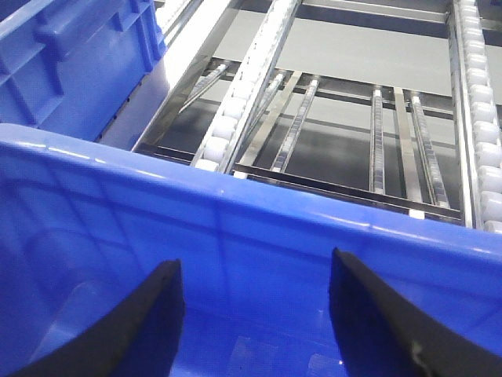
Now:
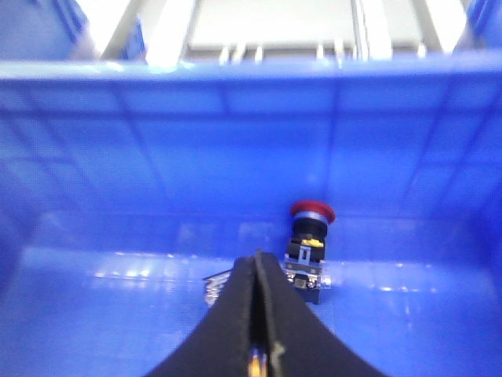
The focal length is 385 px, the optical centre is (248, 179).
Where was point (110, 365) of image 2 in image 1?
out of view
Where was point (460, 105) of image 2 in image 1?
out of view
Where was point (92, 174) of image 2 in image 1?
[150, 265]
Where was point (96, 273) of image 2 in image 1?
out of view
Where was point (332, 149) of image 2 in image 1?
[475, 328]
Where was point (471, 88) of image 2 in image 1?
out of view
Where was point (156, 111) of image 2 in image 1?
[257, 237]
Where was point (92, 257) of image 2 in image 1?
hidden
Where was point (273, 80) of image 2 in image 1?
[439, 252]
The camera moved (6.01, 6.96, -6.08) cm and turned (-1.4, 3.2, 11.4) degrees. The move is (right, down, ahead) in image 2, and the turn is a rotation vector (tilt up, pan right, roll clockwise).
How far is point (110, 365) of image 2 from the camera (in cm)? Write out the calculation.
Same point in image 1: out of view, so can't triangulate
Depth ≈ 29.2 cm
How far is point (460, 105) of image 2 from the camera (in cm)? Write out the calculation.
Same point in image 1: out of view, so can't triangulate
Depth ≈ 23.4 cm
